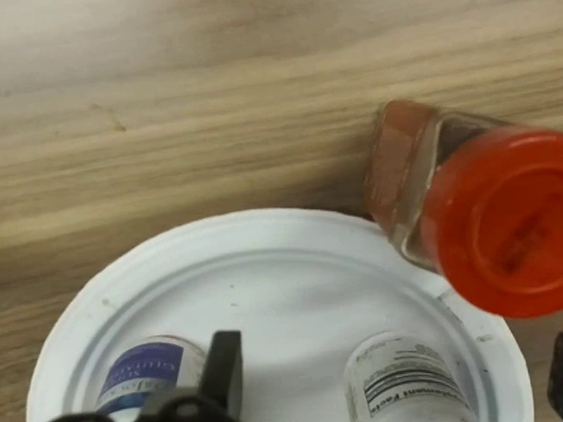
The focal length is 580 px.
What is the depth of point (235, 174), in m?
0.23
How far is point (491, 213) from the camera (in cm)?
12.9
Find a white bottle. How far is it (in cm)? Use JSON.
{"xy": [414, 395], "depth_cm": 20.9}
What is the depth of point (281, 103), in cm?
22.3
